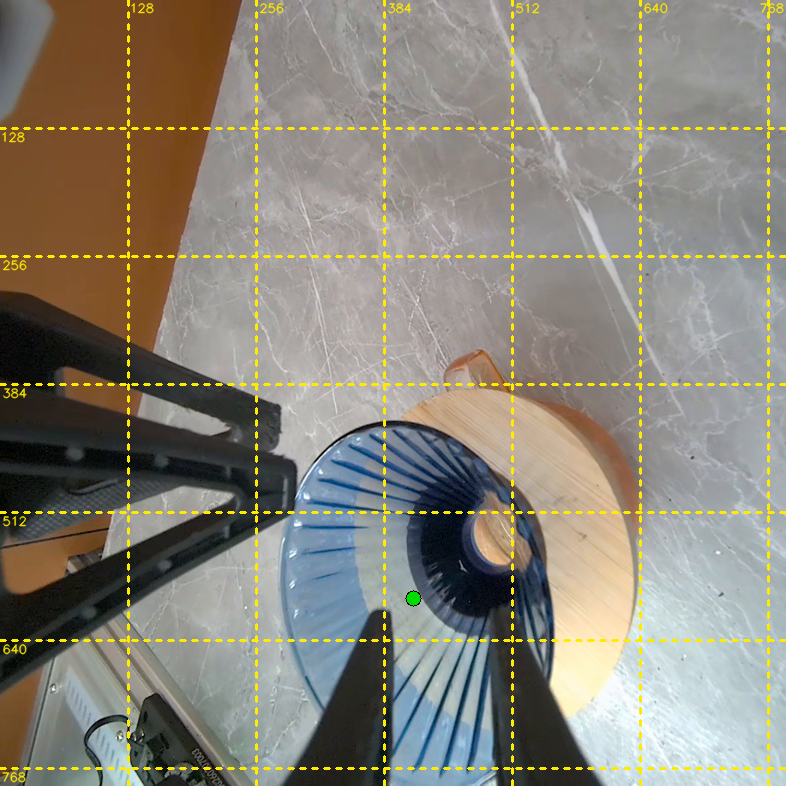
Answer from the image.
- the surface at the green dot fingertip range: 78 millimetres
